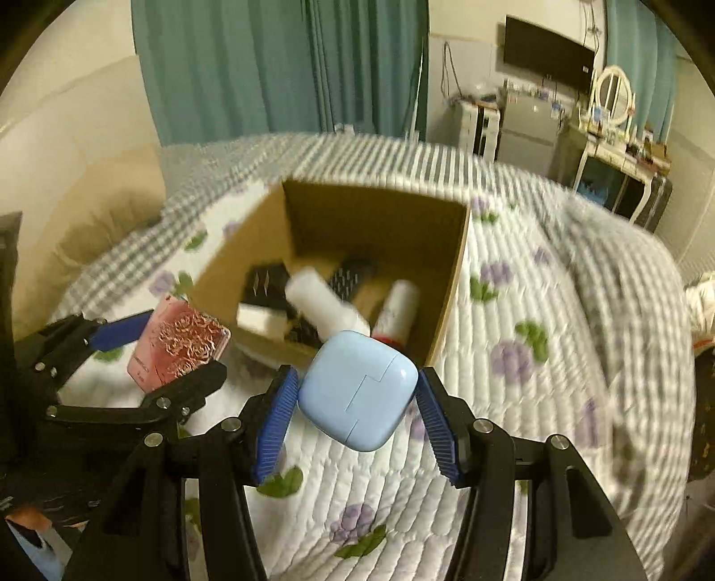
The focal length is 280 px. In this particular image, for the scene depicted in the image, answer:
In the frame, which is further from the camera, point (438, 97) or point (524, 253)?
point (438, 97)

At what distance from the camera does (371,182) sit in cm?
45.5

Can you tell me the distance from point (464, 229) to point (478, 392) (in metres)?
0.149

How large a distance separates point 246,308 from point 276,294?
36mm

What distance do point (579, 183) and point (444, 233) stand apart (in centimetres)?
199.6

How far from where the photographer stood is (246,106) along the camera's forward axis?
46.22 inches

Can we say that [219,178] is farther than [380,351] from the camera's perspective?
Yes

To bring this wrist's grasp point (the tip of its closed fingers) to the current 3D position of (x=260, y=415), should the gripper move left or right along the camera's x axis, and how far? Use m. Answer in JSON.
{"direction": "left", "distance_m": 0.033}

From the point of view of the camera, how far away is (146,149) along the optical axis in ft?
1.224

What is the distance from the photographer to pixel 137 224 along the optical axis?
11.79 inches

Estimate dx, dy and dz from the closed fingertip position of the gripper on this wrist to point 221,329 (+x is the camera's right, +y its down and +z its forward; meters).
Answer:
(-0.078, -0.020, 0.015)

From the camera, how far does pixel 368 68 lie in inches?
63.50

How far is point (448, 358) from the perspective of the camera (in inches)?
10.52

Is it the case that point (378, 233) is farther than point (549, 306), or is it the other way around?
point (378, 233)

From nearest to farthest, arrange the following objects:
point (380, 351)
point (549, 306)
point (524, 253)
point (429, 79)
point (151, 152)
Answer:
point (380, 351) → point (549, 306) → point (524, 253) → point (151, 152) → point (429, 79)

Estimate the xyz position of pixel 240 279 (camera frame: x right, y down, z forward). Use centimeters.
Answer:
(-12.9, -2.2, 28.5)

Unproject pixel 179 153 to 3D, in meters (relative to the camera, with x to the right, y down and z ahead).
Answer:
(-0.587, -0.484, 0.676)

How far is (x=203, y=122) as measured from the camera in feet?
3.206

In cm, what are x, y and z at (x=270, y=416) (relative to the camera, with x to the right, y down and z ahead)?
(-2.8, 3.8, 8.1)

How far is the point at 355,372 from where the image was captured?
11.2 cm

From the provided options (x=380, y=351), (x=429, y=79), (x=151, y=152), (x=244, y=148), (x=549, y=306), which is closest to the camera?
(x=380, y=351)

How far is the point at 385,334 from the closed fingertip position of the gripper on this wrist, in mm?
132

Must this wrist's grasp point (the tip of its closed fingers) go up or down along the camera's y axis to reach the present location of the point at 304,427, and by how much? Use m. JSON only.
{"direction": "down", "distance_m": 0.088}

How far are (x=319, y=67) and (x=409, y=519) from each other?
2551mm

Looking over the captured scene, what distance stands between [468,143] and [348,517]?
6.362 ft

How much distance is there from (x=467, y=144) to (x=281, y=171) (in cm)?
153.0

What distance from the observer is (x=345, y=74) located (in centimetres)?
169.1
